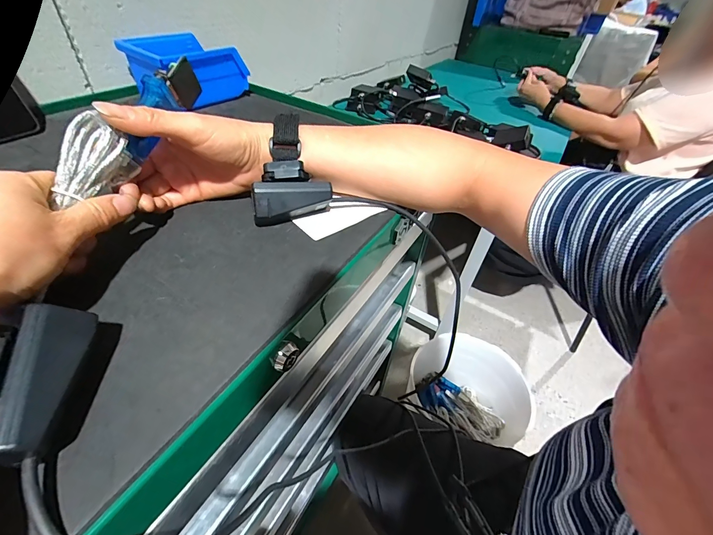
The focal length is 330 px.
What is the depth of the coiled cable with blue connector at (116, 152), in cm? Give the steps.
Edges: (55, 175), (199, 95)
Physical span ~ 12.4 cm
Span in pixels = sqrt((199 - 55)**2 + (175 - 95)**2) = 165 px
Distance = focal length * physical span / span in pixels = 330 * 12.4 / 165 = 24.8 cm
